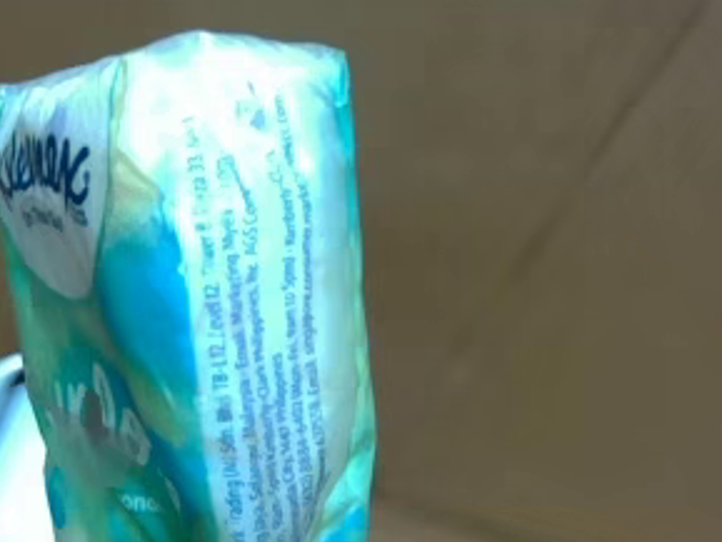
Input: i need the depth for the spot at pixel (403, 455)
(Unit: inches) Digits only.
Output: 15.7
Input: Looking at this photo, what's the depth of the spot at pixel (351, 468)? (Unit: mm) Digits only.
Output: 101
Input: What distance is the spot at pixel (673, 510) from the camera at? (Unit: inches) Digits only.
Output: 15.6
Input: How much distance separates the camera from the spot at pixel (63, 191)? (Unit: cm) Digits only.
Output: 8.6
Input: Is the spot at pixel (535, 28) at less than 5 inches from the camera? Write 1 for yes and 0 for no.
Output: 0
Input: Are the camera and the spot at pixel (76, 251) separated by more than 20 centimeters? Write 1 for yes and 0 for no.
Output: 0
